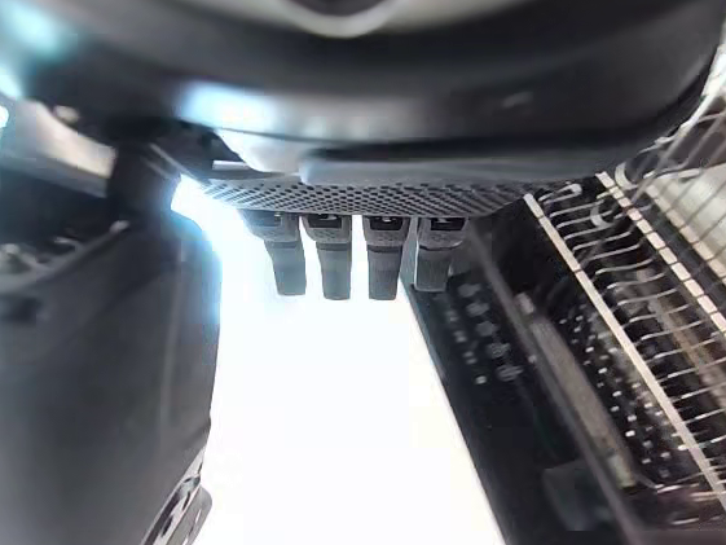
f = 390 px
Comparing point (141,227) with point (268,234), the object at greater depth is point (268,234).
The depth of point (441,317) is 39.2 centimeters.
Of the two, point (297,273) and point (108,505), the farther is point (297,273).
Along the camera's viewing axis, point (209,308) is 7.3 centimeters out.
The distance between the camera and point (165,338) comes out to 6.3 centimeters.
